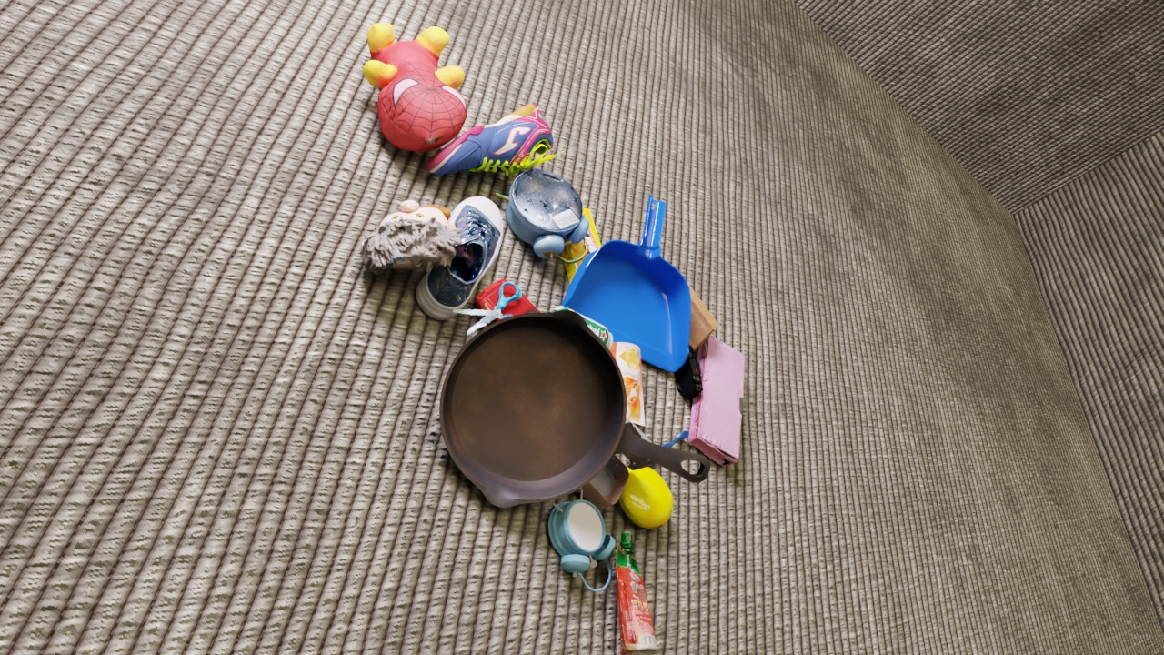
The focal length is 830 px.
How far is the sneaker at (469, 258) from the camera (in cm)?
114.2
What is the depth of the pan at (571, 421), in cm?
103.2
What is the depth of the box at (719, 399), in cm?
138.4
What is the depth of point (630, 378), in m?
1.239
